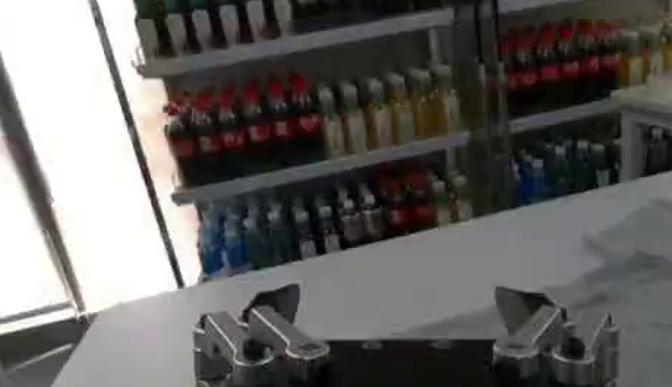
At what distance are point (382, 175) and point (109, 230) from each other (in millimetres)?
1247

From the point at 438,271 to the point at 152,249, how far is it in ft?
5.96

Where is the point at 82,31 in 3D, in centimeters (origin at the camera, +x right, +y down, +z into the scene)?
(-95.2, -61.2, 186.3)

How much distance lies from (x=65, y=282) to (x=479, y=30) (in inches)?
75.48

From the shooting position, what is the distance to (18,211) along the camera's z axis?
81.17 inches

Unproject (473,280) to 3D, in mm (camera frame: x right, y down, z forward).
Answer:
(161, 101, 557)

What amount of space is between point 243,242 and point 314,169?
12.09 inches

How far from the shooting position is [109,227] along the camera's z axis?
2.10 meters

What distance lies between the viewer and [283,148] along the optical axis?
4.667 feet

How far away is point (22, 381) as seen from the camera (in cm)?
203.3

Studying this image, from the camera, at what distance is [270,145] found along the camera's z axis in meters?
1.41

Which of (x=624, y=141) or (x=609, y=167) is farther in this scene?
(x=609, y=167)

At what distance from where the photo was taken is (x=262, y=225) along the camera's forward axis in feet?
4.83

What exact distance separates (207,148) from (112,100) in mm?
810

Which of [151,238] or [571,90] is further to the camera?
[151,238]

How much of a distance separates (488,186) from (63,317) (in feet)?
6.25

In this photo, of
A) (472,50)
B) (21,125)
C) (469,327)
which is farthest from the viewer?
(21,125)

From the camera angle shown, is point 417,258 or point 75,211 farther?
point 75,211

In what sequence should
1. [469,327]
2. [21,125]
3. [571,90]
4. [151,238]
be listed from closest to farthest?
[469,327] < [571,90] < [21,125] < [151,238]

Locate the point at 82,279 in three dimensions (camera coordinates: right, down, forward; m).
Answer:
(-1.084, 0.367, 2.160)

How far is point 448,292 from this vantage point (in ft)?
1.79

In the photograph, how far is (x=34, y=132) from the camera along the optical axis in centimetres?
196.2

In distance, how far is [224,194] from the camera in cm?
142.2
